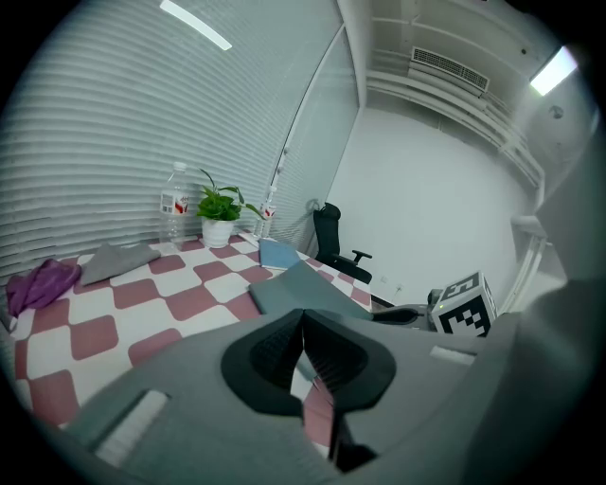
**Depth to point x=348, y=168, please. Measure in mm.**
1648 mm

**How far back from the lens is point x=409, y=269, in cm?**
165.4 cm

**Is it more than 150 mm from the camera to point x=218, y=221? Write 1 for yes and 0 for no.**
1

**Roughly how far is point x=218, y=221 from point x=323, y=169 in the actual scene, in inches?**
45.9 in

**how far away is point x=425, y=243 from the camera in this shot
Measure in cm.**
154.6 cm

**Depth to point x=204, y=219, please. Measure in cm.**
36.7 cm

